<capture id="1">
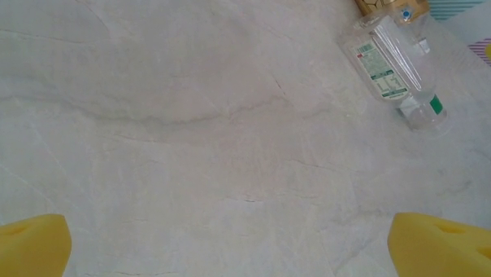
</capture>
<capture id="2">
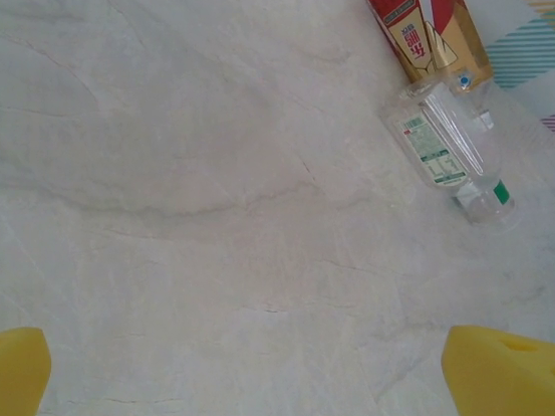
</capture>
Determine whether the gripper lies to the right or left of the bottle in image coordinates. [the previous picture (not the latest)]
left
